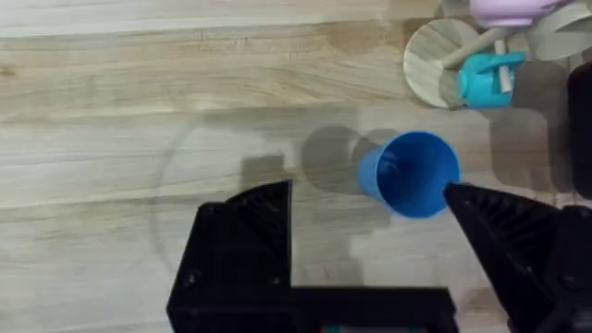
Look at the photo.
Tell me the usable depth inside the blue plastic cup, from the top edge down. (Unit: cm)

10 cm

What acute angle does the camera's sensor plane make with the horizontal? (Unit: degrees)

4 degrees

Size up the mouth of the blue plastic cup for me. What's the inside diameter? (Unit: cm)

7 cm

